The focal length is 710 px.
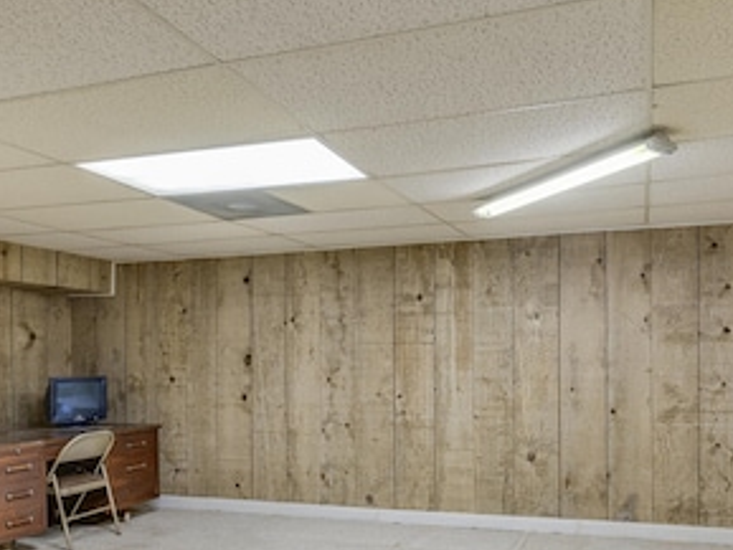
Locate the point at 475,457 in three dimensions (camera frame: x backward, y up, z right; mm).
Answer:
(-5076, -1363, 820)

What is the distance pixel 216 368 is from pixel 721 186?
4.11m

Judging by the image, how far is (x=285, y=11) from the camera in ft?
6.28

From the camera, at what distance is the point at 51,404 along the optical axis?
5824mm

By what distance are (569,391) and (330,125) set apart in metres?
2.96

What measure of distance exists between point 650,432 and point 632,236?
1.35 meters

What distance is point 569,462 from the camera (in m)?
4.80

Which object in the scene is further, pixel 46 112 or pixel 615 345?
pixel 615 345

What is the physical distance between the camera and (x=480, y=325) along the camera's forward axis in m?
5.18

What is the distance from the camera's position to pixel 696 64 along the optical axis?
217 centimetres

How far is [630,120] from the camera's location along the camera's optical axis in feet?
8.75

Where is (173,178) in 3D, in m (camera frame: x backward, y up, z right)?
(-3.63, 0.45, -0.92)

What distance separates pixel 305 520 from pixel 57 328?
287 centimetres

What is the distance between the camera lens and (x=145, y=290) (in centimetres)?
635

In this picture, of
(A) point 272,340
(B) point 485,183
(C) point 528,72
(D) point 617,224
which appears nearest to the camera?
(C) point 528,72

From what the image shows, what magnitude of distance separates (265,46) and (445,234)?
305 cm

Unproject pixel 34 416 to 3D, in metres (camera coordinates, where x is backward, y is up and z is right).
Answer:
(-6.11, -1.22, -2.77)

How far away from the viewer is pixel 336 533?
4.93m

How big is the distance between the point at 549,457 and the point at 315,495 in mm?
1897

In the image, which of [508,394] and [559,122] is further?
[508,394]

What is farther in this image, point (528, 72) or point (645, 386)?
point (645, 386)

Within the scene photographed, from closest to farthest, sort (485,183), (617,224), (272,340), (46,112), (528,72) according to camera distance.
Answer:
(528,72)
(46,112)
(485,183)
(617,224)
(272,340)

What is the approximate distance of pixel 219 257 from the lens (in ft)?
19.9
